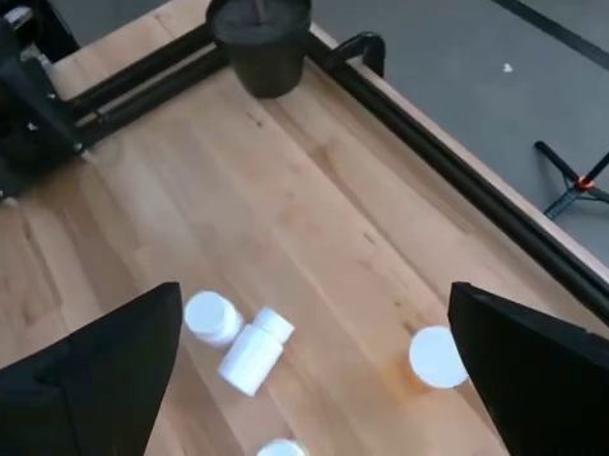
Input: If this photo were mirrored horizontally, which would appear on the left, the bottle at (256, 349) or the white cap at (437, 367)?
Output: The white cap
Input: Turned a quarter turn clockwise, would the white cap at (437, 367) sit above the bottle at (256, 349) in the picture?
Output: No
